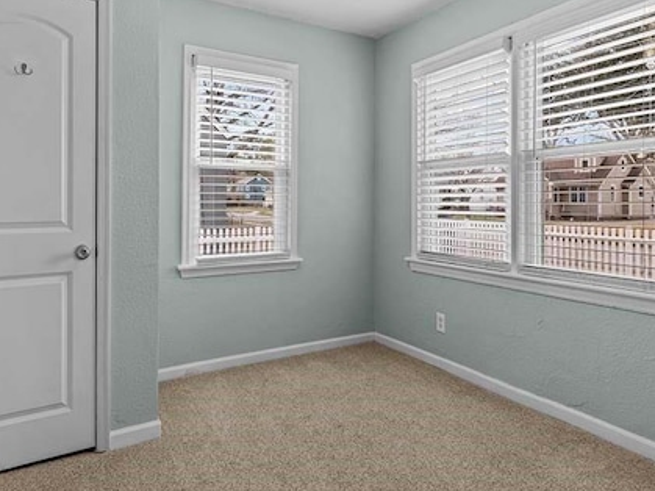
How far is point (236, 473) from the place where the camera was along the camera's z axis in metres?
2.25

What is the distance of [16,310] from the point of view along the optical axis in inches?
84.5

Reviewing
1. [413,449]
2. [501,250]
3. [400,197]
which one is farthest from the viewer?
[400,197]

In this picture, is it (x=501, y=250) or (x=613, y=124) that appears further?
(x=501, y=250)

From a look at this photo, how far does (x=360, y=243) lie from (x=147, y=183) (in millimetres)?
2129

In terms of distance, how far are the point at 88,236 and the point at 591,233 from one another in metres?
2.48

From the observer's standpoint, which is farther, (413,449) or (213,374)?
(213,374)

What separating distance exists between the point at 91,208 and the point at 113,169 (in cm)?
21

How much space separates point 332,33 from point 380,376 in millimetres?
2571

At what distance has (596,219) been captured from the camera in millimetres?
2686

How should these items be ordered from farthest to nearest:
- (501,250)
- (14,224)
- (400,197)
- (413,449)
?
(400,197) → (501,250) → (413,449) → (14,224)

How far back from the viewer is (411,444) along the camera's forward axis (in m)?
2.57

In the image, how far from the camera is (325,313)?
4080mm

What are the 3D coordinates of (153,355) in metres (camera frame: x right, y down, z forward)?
(-0.86, 0.54, 2.54)

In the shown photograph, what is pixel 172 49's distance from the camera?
322cm

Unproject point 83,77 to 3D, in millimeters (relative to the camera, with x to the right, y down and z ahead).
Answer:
(-1101, -759, 2232)

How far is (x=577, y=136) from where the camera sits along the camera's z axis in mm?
2742

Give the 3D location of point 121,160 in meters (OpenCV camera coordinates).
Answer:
(-0.98, -0.40, 2.37)

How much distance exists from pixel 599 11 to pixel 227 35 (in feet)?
7.29

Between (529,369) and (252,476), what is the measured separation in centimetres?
171

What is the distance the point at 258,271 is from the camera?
3.71m

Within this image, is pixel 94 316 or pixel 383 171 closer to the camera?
pixel 94 316

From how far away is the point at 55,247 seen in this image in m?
2.22
